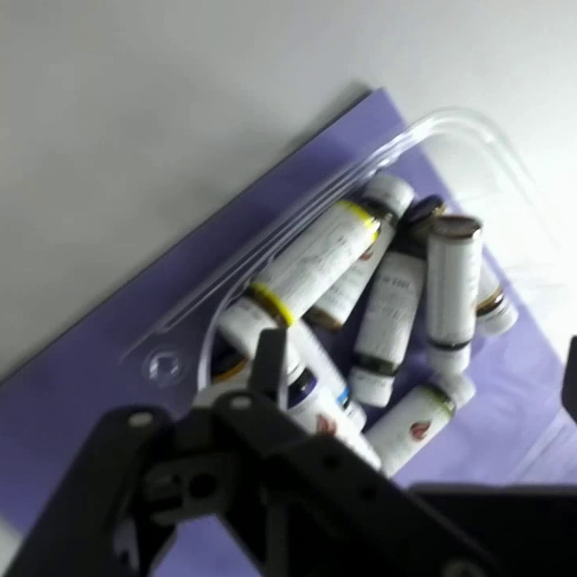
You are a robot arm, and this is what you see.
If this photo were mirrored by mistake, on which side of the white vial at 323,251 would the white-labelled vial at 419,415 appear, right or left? Left.
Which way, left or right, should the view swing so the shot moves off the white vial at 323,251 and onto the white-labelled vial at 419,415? Right.
